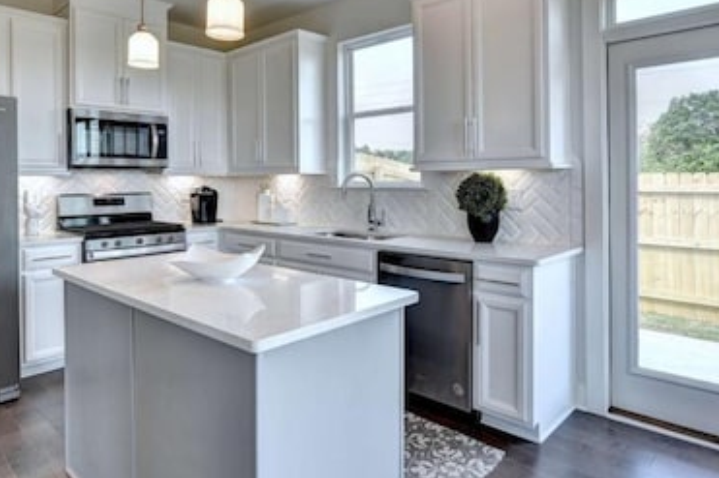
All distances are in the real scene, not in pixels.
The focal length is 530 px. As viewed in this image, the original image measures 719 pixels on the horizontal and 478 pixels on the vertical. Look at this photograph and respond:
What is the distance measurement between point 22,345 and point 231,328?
281cm

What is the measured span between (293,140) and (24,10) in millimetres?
2239

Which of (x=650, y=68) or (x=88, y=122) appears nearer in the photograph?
(x=650, y=68)

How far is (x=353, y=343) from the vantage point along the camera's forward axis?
1.76 m

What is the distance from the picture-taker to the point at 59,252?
3.53m

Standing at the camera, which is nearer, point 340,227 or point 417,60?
point 417,60

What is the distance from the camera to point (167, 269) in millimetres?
2269

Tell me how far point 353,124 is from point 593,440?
2.71 meters

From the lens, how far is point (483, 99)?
3128mm

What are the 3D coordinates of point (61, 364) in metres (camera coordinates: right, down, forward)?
(-2.11, 0.88, 3.68)

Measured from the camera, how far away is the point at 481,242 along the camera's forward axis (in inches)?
132

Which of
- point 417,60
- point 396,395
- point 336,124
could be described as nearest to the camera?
point 396,395

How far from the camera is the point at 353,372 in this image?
5.79ft

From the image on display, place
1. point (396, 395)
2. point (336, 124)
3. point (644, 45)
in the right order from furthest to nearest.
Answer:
point (336, 124), point (644, 45), point (396, 395)

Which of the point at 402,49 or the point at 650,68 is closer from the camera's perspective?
the point at 650,68

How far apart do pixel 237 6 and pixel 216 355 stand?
1203 millimetres

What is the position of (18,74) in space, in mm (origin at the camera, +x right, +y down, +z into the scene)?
(-2423, -1166, 3459)

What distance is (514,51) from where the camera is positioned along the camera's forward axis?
297 cm

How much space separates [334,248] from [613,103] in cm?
187

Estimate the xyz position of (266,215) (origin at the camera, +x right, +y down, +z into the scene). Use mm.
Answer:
(-876, -228, 4841)

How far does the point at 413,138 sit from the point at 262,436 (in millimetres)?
2515

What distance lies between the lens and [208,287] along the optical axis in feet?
6.45

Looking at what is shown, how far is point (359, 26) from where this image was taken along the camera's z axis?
4136 millimetres
